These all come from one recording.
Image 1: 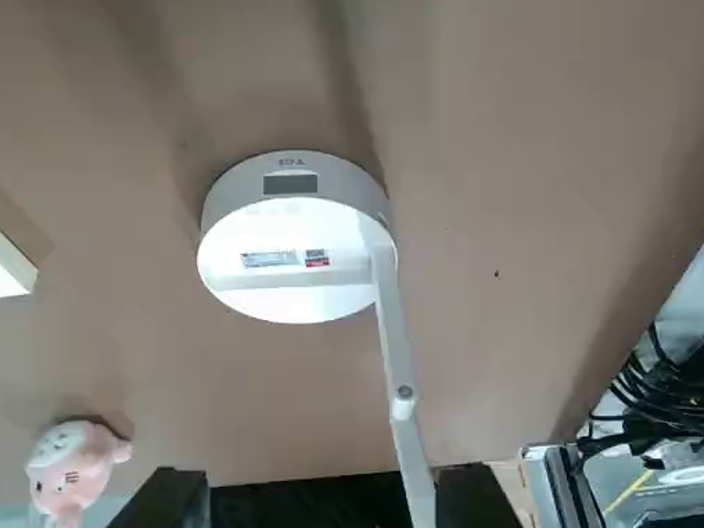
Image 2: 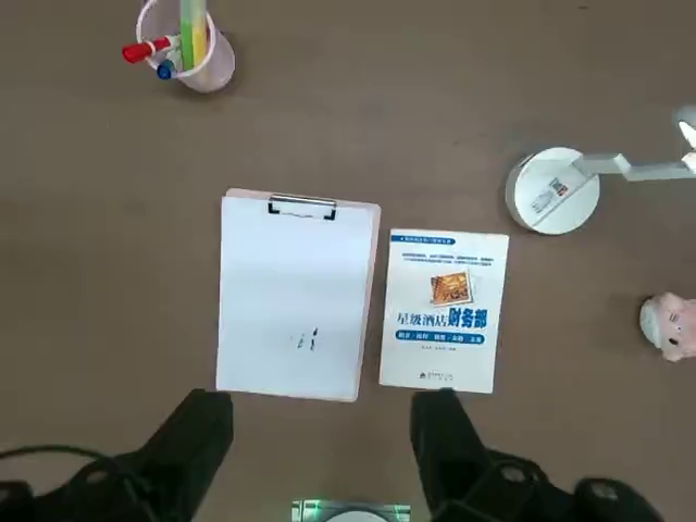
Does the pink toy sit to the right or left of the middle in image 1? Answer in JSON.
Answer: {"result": "left"}
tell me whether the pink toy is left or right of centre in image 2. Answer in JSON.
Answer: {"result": "right"}
